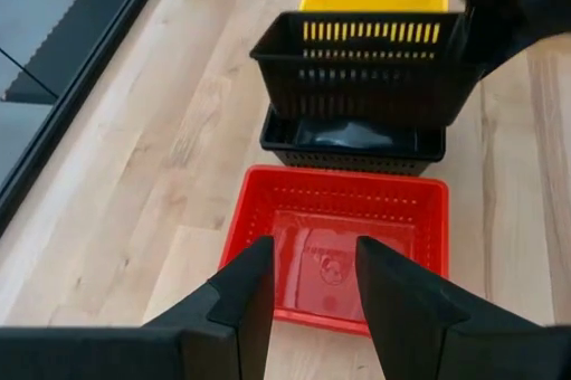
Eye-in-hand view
What's the actual width across the black basket seen at (364, 66) in inches?
Answer: 3 inches
Give me a length estimate for the black basket seen at (364, 66).
1. 6 inches 2. 12 inches
Answer: 1
How much distance separates the camera from the red basket seen at (313, 207)?
1. 12 inches 2. 25 inches
Answer: 1
I'd like the distance from the camera to the black basket seen at (364, 66).
1. 42 inches 2. 21 inches 3. 10 inches
Answer: 3
